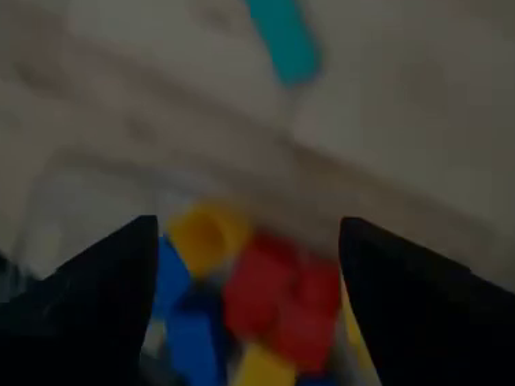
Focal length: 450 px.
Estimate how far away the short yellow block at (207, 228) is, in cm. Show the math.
Actual size ≈ 3.3 cm
Edges: (194, 207), (226, 257)
Apparent size = sqrt((226 - 194)^2 + (257 - 207)^2) = 59 px
Distance = focal length * actual size / apparent size = 450 * 3.3 / 59 = 25.2 cm
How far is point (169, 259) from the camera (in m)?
0.281
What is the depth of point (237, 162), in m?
0.296
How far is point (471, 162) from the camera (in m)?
0.243
